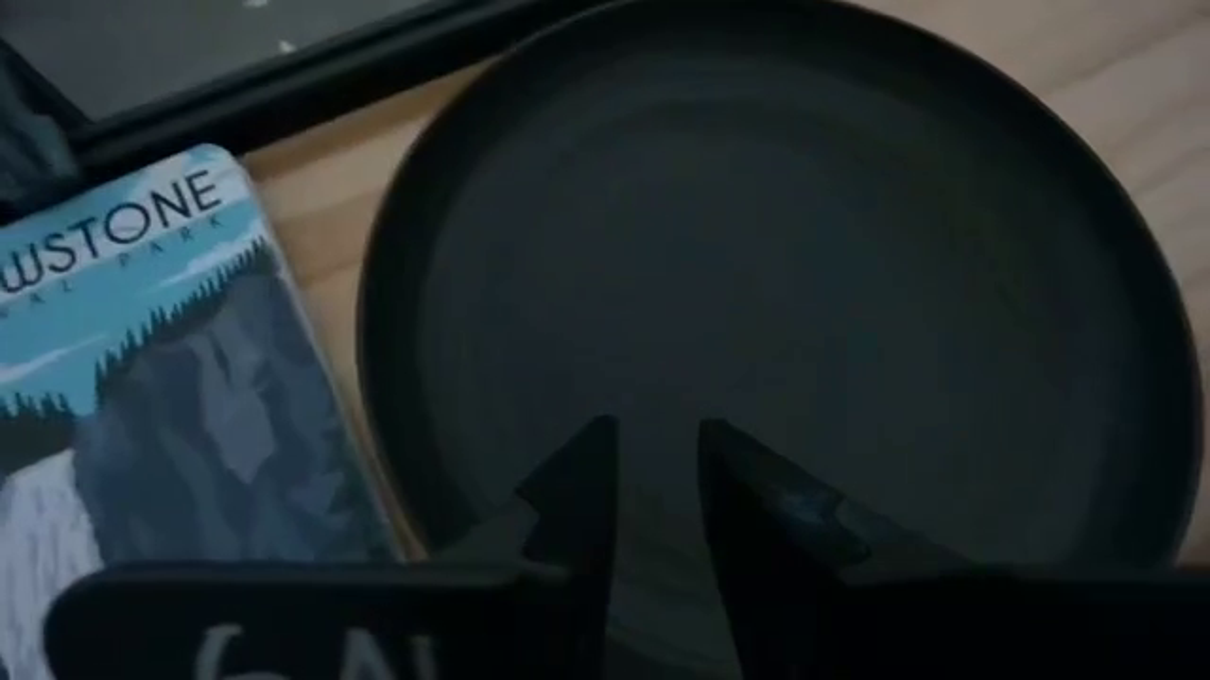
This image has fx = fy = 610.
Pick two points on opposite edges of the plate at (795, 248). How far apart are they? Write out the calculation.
Actual span ≈ 24.6 cm
Edges: (371, 419), (1142, 220)
Span in the image = √((1142 - 371)² + (419 - 220)²) = 796 px
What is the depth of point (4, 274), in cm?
20.7
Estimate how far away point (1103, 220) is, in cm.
20.0
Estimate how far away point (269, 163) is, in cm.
23.8
